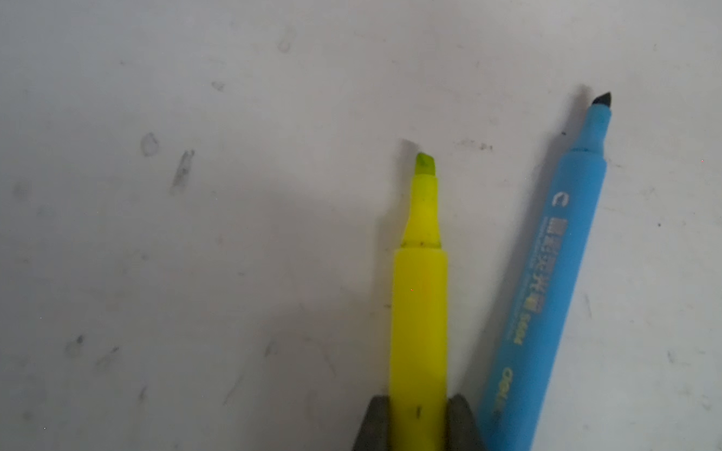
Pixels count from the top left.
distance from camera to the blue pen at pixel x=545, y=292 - 3.8 inches
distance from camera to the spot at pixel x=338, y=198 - 4.2 inches
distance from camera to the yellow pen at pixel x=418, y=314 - 3.6 inches
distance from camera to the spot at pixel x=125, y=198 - 4.1 inches
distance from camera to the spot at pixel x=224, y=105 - 4.2 inches
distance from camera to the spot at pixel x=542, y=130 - 4.5 inches
